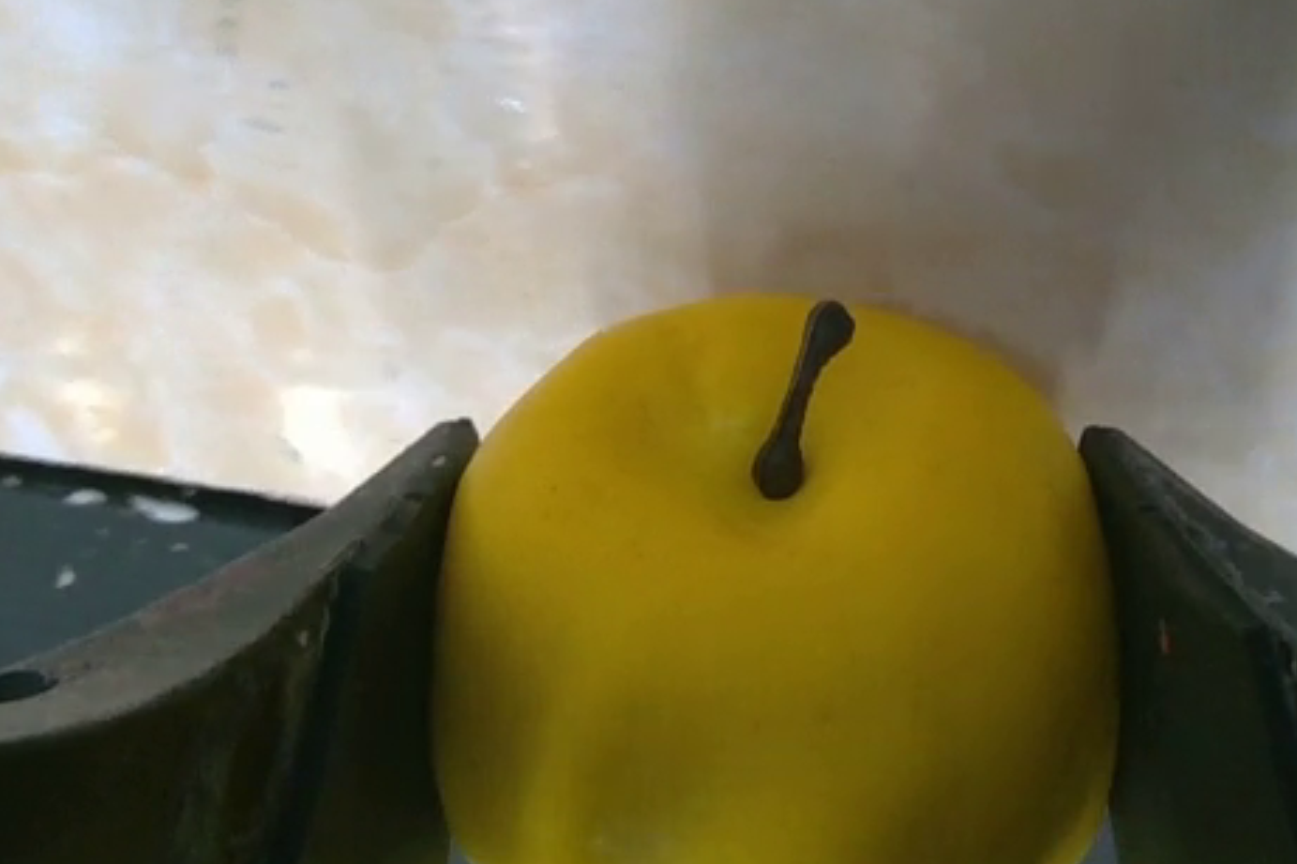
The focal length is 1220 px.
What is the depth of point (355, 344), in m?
0.192
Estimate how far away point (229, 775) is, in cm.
7.1
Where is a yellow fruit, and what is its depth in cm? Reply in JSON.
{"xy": [772, 704], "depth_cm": 10.1}
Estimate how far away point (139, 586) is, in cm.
23.8
